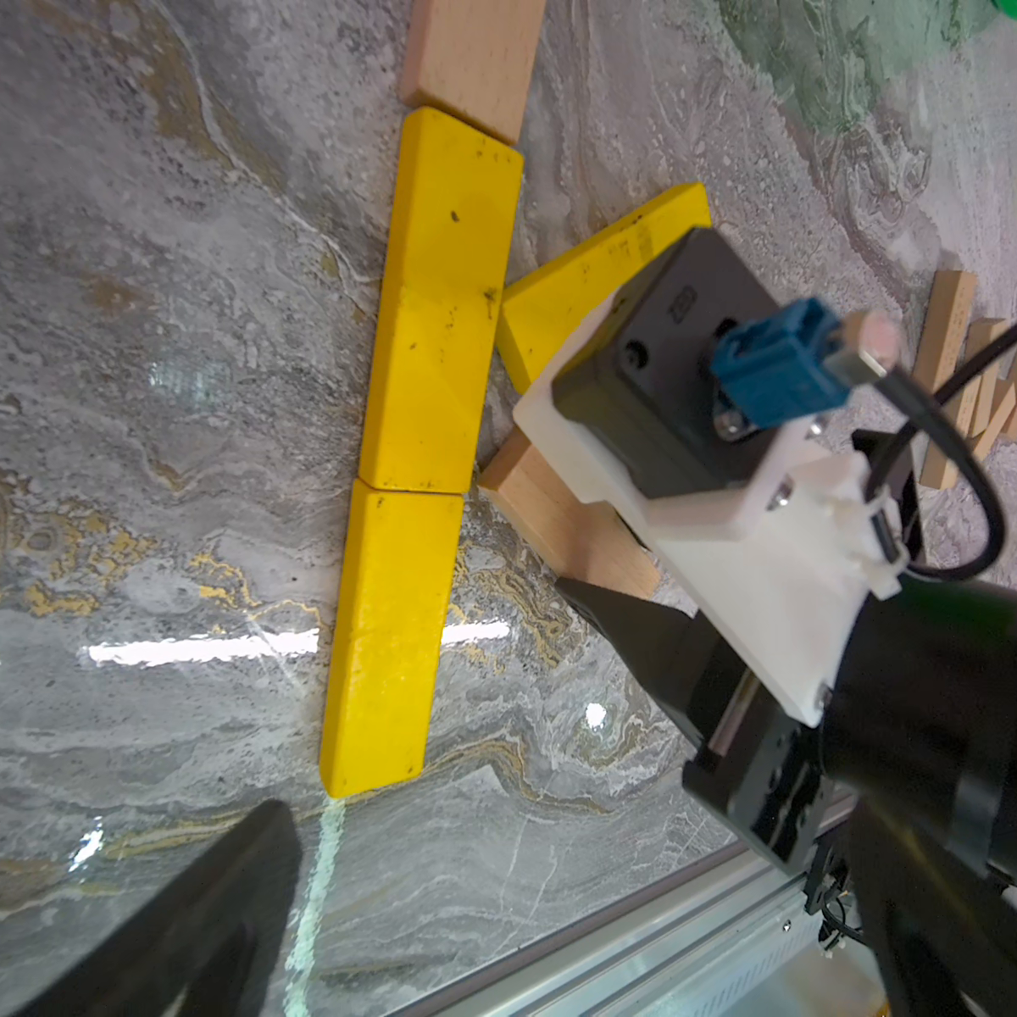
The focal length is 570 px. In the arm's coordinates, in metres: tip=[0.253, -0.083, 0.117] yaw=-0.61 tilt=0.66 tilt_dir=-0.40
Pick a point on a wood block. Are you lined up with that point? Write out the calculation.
Wood block: at (472, 63)
Going straight down, the gripper lands at: (381, 596)
Offset right in the picture ≈ 0.037 m
Offset up in the picture ≈ 0.128 m
Picture right, in the arm's axes = (cos(yaw), sin(yaw)) = (cos(-0.61), sin(-0.61)) = (0.820, -0.573)
Picture up, in the arm's axes = (-sin(yaw), cos(yaw)) = (0.573, 0.820)
Move = offset right * picture right + offset up * picture up = 0.037 * (0.820, -0.573) + 0.128 * (0.573, 0.820) = (0.104, 0.084) m
Target = tip + move = (0.253, -0.083) + (0.104, 0.084) = (0.357, 0.001) m
Distance to move = sqrt(0.104^2 + 0.084^2) = 0.134 m
Lined up (within 0.02 m)? 0.134 >= 0.02, so no
